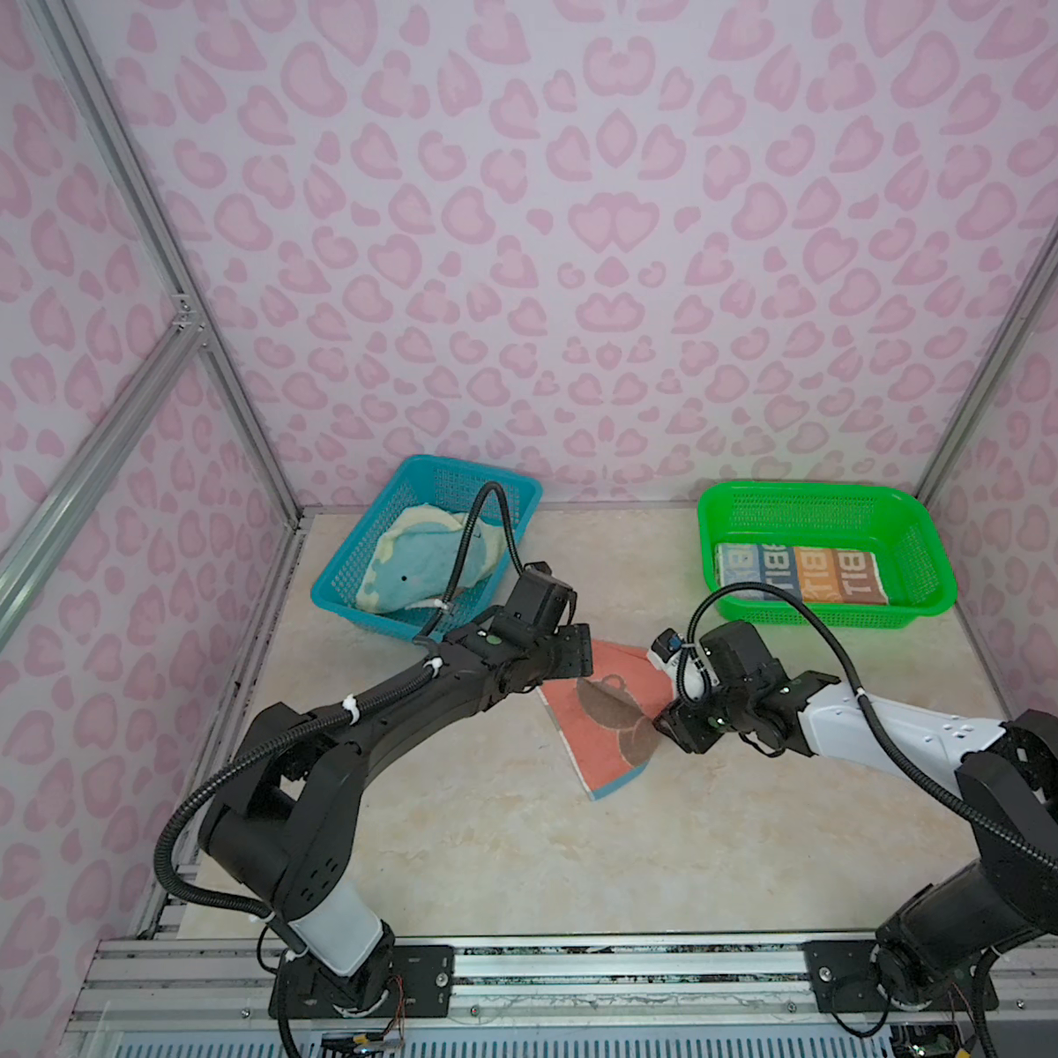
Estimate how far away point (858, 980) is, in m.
0.743
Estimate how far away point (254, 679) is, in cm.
102.9
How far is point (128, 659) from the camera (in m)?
0.844
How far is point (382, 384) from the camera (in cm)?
107.1
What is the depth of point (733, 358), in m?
1.043
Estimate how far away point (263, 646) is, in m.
1.067
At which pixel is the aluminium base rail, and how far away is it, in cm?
(142, 978), 76.0 cm
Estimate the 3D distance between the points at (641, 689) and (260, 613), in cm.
67.9
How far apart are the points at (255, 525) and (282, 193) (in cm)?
54.8
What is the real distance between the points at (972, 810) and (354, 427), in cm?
101.5
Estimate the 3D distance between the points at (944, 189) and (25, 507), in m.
1.148
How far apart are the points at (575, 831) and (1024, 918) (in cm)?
51.3
